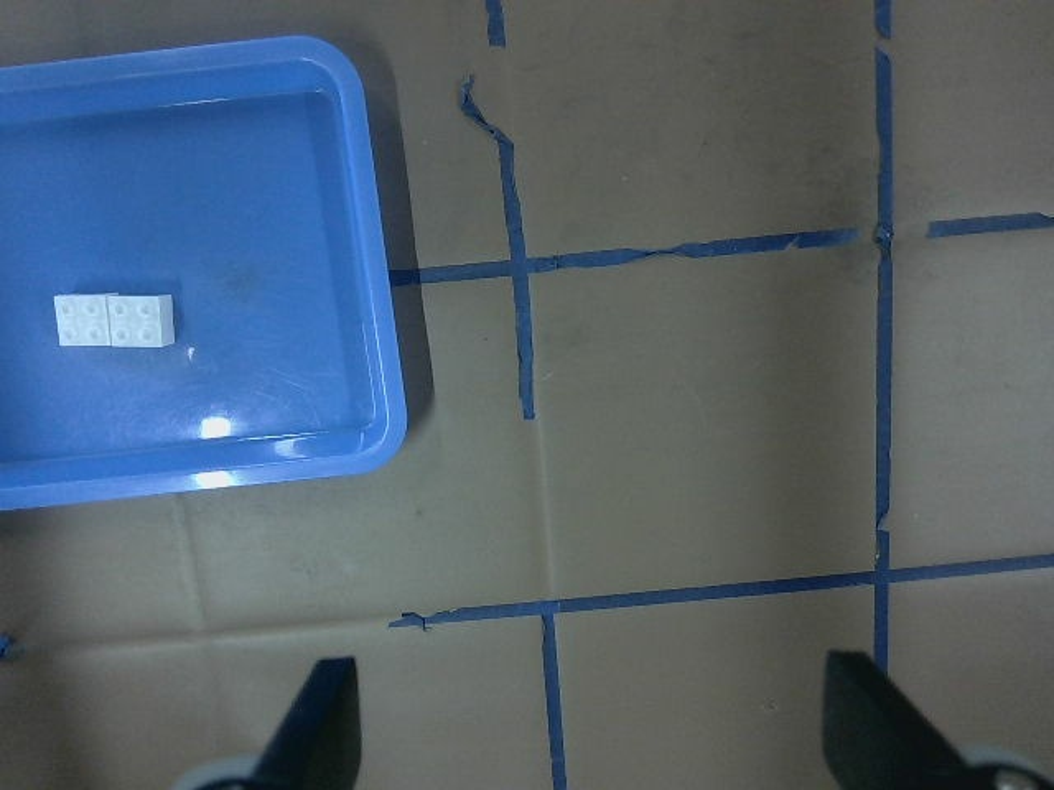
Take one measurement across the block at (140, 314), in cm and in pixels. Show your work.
Actual size ~ 3.1 cm
Edge pixels: (140, 297), (140, 346)
Apparent size = 346 - 297 = 49 px
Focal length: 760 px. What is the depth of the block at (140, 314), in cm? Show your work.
Depth = focal length * actual size / apparent size = 760 * 3.1 / 49 = 48.1 cm
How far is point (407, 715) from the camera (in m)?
0.56
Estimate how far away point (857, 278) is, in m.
0.50
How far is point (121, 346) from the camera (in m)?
0.48
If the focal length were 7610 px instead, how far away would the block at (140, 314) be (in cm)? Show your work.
Depth = focal length * actual size / apparent size = 7610 * 3.1 / 49 = 481.4 cm
